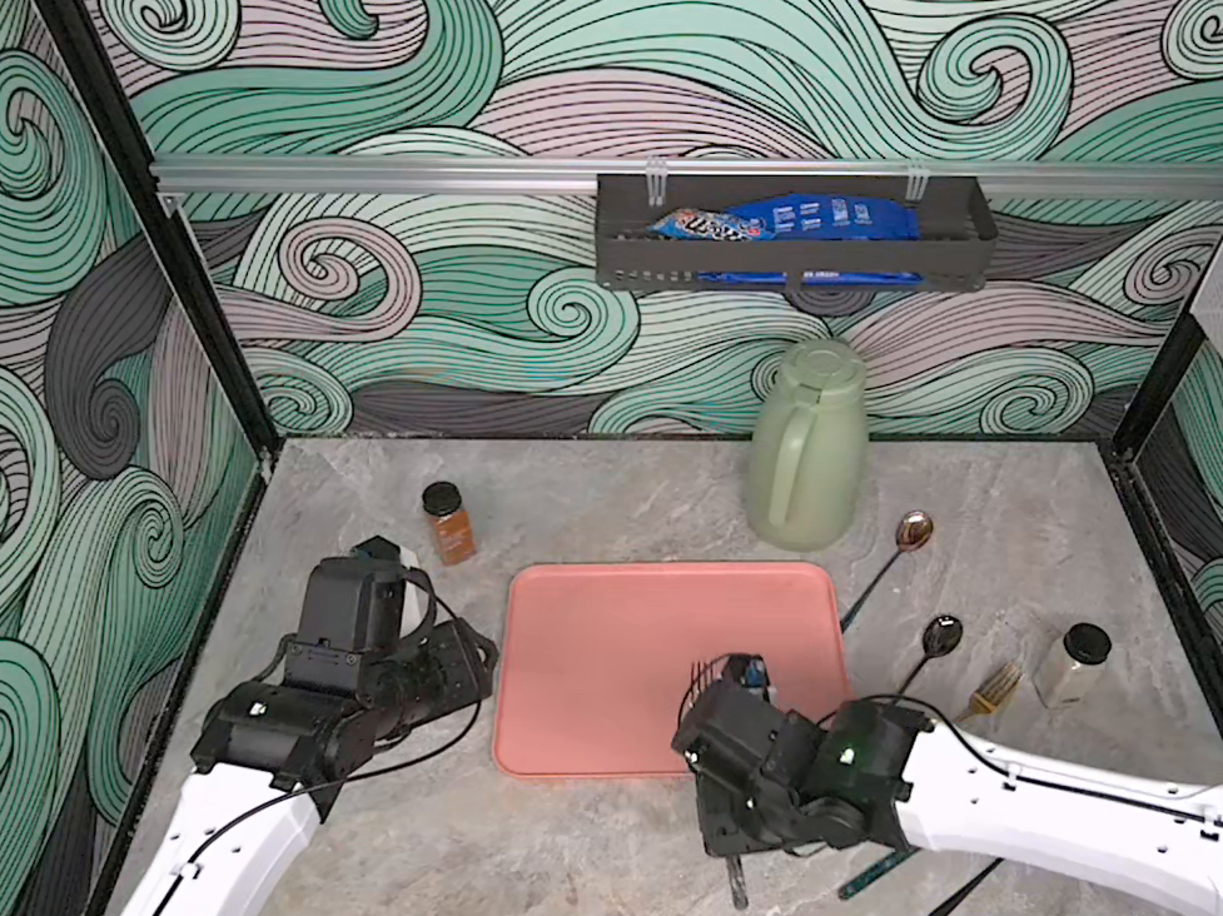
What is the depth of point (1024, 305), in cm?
112.5
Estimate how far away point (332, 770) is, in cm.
52.5
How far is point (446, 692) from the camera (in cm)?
68.5
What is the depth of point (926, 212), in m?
0.968
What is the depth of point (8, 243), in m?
0.787
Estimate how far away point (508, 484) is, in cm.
119.6
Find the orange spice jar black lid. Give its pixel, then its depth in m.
(442, 498), 1.040 m
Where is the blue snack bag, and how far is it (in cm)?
(786, 217), 94.3 cm
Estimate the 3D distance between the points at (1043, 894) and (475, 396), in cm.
88.3
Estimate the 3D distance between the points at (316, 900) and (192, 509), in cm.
50.7
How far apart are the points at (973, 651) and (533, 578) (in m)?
0.513
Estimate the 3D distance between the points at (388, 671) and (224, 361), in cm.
69.6
